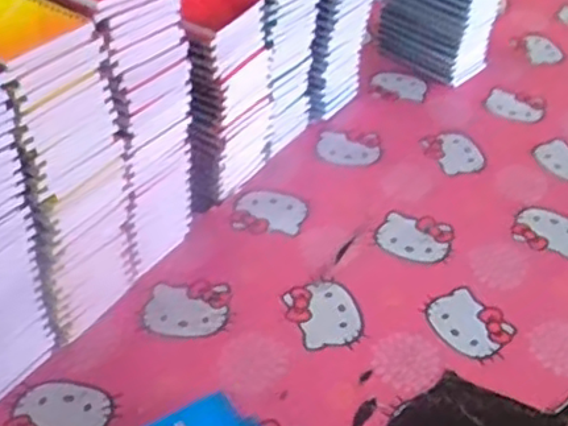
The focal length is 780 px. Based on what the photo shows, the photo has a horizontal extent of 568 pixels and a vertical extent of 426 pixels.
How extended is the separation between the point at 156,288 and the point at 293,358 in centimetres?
15.9

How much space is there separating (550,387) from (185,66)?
1.464 ft

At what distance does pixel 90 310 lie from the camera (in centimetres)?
73.1

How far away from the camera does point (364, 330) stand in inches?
29.95

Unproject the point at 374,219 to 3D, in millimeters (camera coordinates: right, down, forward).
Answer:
(103, 7, 884)

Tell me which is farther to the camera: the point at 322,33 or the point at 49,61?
the point at 322,33

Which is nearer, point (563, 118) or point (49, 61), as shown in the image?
point (49, 61)

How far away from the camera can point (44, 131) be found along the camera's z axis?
584mm

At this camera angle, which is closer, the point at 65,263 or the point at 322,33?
the point at 65,263

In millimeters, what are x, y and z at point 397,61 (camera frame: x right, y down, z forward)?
(164, -219, 1135)

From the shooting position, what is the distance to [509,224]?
0.885 meters

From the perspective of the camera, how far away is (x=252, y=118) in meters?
0.865

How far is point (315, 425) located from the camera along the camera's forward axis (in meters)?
0.670

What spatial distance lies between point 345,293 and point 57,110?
343 millimetres

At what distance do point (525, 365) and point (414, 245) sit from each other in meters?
0.181

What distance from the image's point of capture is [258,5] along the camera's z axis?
31.07 inches

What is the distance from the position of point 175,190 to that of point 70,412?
24.1 centimetres

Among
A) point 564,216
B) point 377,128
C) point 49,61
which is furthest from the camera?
point 377,128

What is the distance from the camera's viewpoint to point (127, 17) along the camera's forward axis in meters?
0.622

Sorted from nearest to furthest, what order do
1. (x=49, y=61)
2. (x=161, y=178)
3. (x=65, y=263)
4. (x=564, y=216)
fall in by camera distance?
(x=49, y=61)
(x=65, y=263)
(x=161, y=178)
(x=564, y=216)

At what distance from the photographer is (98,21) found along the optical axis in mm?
600

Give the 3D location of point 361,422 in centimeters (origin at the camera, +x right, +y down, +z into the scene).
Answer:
(6.8, 18.2, 67.8)

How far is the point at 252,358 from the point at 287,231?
184 millimetres
